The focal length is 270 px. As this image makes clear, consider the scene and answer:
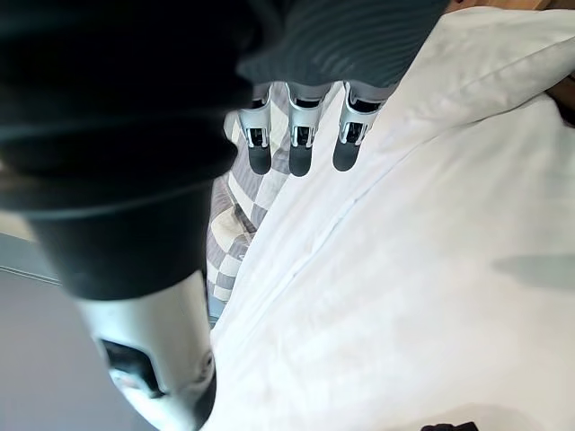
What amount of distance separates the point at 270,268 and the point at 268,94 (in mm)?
450

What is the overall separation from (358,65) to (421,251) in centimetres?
22.3

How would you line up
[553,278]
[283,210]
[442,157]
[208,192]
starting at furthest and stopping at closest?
[283,210] > [442,157] > [553,278] > [208,192]

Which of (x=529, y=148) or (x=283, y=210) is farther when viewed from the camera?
(x=283, y=210)

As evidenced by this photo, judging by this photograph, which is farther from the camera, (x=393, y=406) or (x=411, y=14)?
(x=393, y=406)

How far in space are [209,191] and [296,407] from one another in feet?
1.25

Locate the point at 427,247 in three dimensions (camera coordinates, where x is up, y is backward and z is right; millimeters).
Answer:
(-20, -255, 138)

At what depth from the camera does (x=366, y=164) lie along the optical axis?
0.36m

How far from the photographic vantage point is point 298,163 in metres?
0.18

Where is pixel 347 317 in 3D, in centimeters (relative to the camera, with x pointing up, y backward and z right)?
(-10.6, -31.5, 7.8)

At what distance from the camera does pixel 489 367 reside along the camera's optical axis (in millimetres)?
192

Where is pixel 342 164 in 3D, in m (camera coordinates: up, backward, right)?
(0.039, -0.172, 0.040)

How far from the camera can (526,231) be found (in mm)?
202

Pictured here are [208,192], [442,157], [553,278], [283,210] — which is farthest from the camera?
[283,210]

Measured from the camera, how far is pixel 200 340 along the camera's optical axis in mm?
72

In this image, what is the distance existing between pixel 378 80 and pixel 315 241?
1.097ft

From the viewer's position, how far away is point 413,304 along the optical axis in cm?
24.9

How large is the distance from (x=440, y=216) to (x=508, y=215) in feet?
0.16

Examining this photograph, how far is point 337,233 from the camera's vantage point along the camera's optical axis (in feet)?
1.24

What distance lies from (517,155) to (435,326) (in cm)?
15.9

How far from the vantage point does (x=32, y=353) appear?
41.27 inches

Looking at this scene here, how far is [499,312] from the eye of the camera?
198 mm

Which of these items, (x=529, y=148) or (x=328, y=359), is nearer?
(x=529, y=148)
